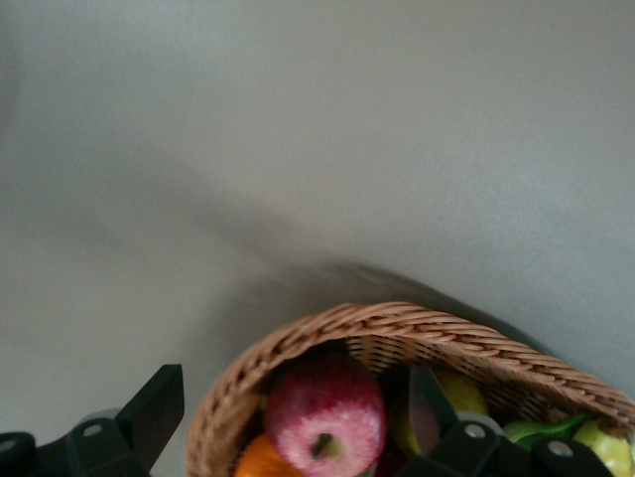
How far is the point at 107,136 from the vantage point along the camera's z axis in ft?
0.85

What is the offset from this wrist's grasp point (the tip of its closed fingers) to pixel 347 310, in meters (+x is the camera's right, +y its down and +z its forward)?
(0.026, -0.023, 0.056)

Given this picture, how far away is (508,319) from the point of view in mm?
289

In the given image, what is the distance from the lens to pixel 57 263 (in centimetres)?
28.2

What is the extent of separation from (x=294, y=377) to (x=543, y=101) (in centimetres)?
23.7

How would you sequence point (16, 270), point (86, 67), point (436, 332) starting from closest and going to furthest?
point (436, 332) → point (86, 67) → point (16, 270)

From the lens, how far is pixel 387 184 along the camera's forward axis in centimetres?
26.4

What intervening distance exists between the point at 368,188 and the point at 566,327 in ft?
0.61

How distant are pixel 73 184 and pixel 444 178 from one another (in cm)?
25.8

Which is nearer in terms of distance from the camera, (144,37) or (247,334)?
(144,37)

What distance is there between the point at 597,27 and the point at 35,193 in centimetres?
38.8

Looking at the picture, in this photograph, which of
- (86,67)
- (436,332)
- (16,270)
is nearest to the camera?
(436,332)

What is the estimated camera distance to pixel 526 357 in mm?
227

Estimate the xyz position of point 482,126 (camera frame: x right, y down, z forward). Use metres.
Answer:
(0.108, -0.077, 0.254)

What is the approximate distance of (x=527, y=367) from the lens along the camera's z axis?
22.8 cm

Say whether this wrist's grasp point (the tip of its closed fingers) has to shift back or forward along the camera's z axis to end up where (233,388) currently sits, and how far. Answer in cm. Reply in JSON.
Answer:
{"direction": "forward", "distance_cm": 6.6}

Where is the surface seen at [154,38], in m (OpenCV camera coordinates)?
(-0.106, -0.130, 0.243)

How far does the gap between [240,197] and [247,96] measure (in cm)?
6.6

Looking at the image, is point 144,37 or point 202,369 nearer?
point 144,37

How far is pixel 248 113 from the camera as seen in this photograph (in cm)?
25.4

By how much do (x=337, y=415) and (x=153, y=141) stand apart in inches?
8.27

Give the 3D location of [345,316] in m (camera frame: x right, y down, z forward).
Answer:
(0.014, 0.042, 0.220)

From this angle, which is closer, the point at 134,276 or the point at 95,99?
the point at 95,99

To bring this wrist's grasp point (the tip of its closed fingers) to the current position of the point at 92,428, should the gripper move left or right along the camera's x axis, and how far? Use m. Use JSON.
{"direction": "left", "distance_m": 0.053}

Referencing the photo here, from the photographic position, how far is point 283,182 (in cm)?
26.5

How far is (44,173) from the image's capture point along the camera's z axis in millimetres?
265

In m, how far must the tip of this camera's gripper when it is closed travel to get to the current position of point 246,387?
0.08
